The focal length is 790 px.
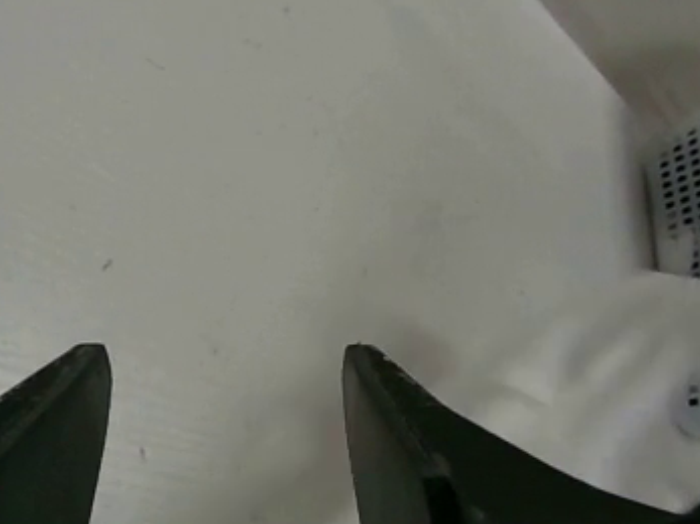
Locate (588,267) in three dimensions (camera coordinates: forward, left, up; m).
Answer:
(0.605, -0.173, -0.004)

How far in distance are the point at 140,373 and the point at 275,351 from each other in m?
0.069

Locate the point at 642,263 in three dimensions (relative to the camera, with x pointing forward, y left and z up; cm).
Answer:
(70.4, -24.6, -0.1)

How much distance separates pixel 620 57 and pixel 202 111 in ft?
1.817

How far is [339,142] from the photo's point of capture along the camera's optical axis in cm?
38.4

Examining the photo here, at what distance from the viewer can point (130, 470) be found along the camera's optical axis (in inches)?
9.77

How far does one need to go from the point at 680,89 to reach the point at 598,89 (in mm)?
119

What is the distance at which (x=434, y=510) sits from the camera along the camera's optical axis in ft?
0.260

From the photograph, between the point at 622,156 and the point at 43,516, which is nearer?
the point at 43,516

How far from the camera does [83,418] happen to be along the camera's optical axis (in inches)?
4.91

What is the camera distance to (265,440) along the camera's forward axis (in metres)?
0.300

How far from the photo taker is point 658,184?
0.749 metres

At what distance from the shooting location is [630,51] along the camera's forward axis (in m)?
0.755

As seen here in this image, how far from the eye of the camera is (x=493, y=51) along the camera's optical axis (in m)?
0.557

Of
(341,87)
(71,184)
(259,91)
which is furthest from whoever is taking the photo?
(341,87)

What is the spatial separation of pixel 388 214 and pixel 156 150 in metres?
0.150

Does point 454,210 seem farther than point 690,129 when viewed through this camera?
No

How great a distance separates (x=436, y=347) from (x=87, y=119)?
8.69 inches

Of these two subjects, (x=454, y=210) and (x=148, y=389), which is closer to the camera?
(x=148, y=389)

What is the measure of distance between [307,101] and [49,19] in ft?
0.453

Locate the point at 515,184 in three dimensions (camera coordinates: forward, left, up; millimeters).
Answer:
(535, -107, 51)

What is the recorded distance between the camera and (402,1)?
468mm

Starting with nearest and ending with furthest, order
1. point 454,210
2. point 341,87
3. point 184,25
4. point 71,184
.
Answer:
point 71,184, point 184,25, point 341,87, point 454,210
